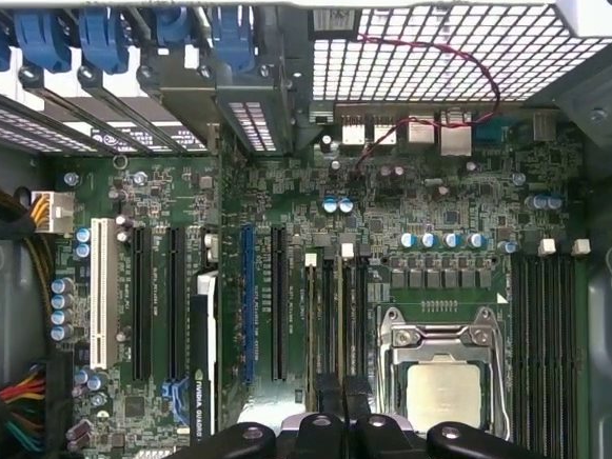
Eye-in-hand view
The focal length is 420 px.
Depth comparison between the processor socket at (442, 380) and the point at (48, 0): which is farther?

processor socket at (442, 380)

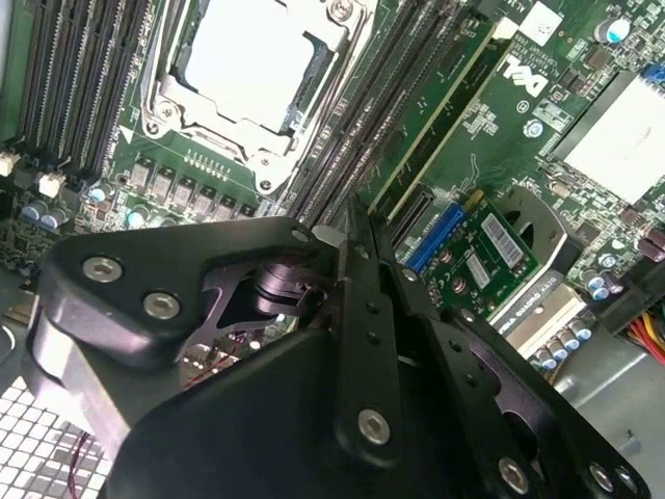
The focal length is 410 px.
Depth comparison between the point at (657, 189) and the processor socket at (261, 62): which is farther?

point at (657, 189)

